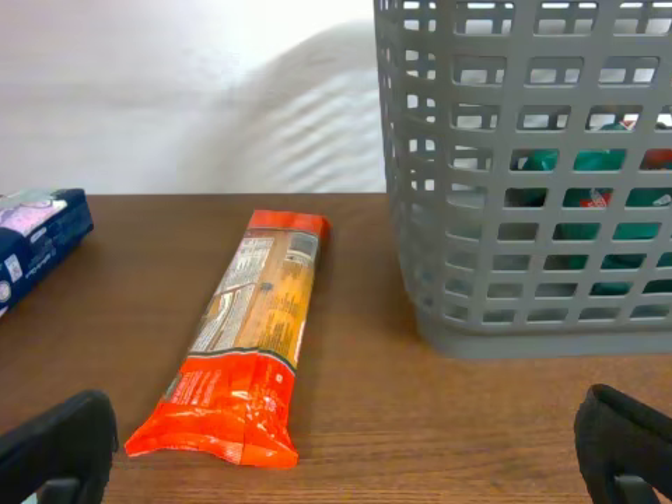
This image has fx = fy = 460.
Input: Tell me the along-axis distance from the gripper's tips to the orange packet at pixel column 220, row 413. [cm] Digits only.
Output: 12.5
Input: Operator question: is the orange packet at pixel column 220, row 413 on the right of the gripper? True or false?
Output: False.
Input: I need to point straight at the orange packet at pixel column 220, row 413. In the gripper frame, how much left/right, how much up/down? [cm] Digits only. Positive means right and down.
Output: (-7.8, 12.7)
